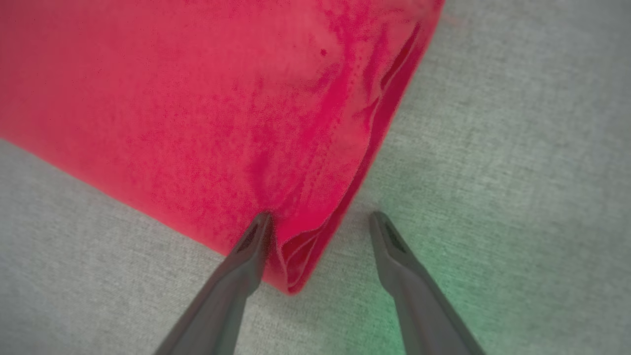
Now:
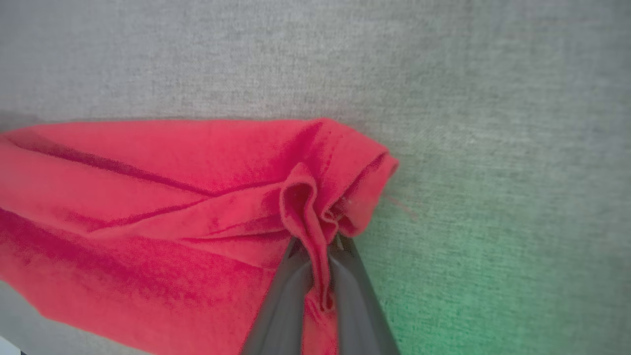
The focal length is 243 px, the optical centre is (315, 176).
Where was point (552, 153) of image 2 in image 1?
[503, 277]
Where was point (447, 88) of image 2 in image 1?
[435, 205]
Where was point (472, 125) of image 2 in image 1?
[448, 242]
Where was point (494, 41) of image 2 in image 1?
[481, 174]
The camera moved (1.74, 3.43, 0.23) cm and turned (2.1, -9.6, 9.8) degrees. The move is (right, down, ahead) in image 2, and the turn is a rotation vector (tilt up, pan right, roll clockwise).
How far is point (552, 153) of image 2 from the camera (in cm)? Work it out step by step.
Same point in image 1: (503, 277)
Lens distortion: too large to triangulate
Depth ≈ 7.2 cm
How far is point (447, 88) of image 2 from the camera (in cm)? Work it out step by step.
Same point in image 1: (435, 205)
Lens distortion: small
Corrected for the turn = (435, 205) rotated by (-2.1, 9.6, -9.8) degrees = (496, 191)
Disparity in y = 191 − 88 = 103 px
Pixels from centre = 191 − 176 = 15 px
Depth = (focal length × move down − pixels from centre × move ahead) ÷ disparity = (243 × 3.43 − 15 × 0.23) ÷ 103 = (833.49 − 3.45) ÷ 103 = 830.04 ÷ 103 = 8.1 cm
